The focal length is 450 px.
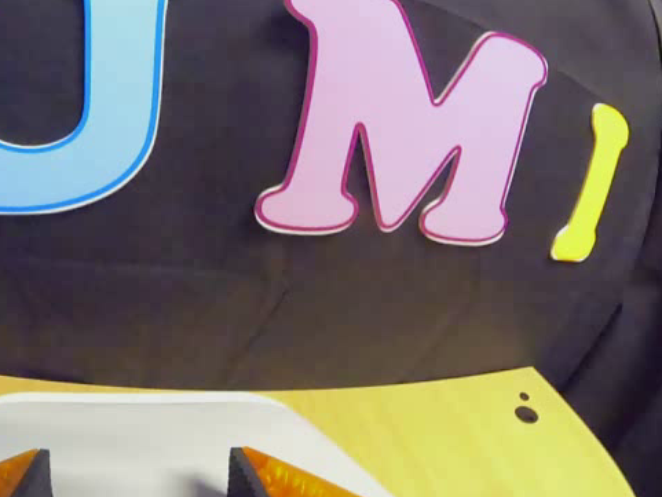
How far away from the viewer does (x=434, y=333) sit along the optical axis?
0.694 metres

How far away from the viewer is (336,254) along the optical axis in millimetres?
529

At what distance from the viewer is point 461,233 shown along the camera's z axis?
22.84 inches

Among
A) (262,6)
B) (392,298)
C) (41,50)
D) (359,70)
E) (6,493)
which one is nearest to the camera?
(6,493)

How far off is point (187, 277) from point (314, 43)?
0.315 m

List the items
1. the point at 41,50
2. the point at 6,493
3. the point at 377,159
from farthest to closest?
1. the point at 377,159
2. the point at 41,50
3. the point at 6,493

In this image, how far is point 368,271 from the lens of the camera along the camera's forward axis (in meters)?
0.563

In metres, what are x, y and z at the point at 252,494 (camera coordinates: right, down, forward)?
(-0.016, 0.084, 0.114)

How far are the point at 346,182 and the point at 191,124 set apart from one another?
7.08 inches

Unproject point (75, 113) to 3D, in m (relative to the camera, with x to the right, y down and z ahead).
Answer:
(-0.214, -0.141, 0.323)

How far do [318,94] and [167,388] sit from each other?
47.7cm

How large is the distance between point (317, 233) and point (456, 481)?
47.5 cm

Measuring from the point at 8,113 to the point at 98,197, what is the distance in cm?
12.7

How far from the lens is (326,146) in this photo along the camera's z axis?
0.449m

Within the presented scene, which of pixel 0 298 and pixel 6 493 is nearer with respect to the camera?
pixel 6 493

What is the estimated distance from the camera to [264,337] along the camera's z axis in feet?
1.872

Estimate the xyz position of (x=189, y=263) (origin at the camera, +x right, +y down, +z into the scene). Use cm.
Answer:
(-15.4, 1.9, 46.1)

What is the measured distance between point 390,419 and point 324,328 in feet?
0.782

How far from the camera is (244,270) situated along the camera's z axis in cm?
49.5

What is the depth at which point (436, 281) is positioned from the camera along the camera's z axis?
2.035 ft

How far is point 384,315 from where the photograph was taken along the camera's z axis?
0.626m

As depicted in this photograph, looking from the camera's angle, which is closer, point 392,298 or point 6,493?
point 6,493

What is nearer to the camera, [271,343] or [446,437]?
[271,343]
